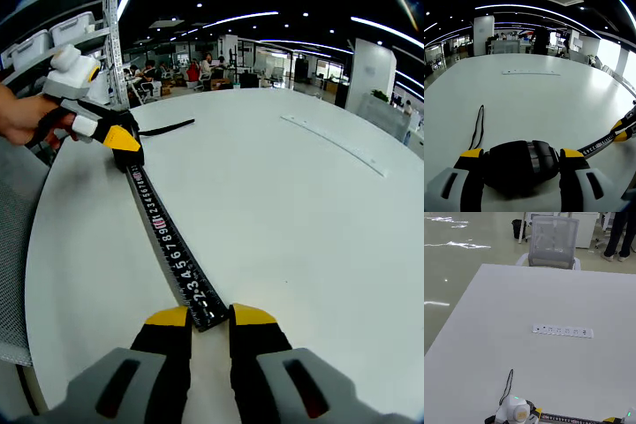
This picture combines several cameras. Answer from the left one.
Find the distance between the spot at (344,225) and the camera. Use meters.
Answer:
0.168 m
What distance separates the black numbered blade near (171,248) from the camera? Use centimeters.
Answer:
14.6 cm
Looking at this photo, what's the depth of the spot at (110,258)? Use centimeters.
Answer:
15.3 cm
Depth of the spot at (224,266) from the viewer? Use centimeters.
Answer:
14.6 cm
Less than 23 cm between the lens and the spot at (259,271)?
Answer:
yes
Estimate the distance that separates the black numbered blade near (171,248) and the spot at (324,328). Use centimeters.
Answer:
13.9 cm
